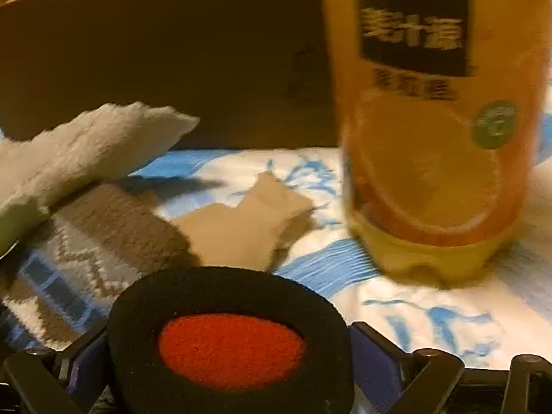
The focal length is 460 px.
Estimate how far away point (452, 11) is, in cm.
10.6
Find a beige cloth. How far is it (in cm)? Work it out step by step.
Pixel: (246, 235)
Edges: (197, 256), (308, 198)
Size in pixels = sqrt((308 - 197)^2 + (256 - 198)^2) = 125 px
Actual size: about 5.9 cm
Depth = focal length * actual size / size in pixels = 460 * 5.9 / 125 = 21.7 cm
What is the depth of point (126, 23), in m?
0.22
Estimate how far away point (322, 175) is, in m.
0.24
